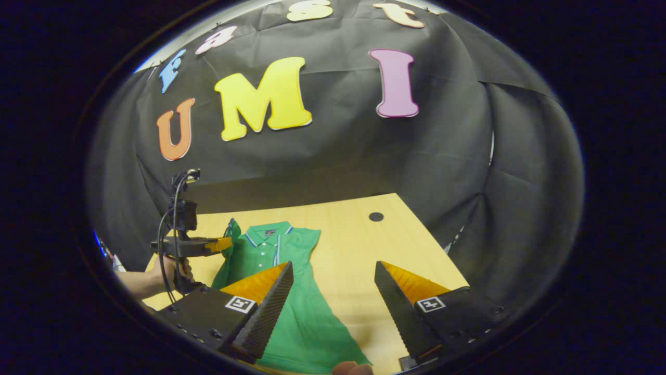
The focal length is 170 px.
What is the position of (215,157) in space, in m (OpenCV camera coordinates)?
(-0.458, -0.152, 0.509)

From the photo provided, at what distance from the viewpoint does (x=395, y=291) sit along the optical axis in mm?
89

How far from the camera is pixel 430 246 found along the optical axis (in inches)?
15.67

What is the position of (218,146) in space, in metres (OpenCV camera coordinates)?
(-0.436, -0.195, 0.493)

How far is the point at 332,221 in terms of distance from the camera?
0.572 meters

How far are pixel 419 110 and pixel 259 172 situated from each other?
618 millimetres

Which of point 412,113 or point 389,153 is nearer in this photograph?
point 412,113

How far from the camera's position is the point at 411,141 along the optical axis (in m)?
0.529

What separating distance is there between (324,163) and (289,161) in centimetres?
12.2

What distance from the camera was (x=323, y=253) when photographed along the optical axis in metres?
0.434

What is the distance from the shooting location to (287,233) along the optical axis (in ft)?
1.698

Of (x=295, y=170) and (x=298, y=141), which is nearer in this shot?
(x=298, y=141)

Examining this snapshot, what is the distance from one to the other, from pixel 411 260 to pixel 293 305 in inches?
12.38

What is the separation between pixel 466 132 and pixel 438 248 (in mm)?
490

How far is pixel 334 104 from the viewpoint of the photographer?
1.486 ft

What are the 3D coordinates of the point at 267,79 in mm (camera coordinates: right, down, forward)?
(-220, -421, 397)

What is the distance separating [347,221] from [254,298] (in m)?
0.500

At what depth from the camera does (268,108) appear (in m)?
0.449

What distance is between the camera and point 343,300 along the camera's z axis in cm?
28.9

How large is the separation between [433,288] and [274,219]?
607 millimetres
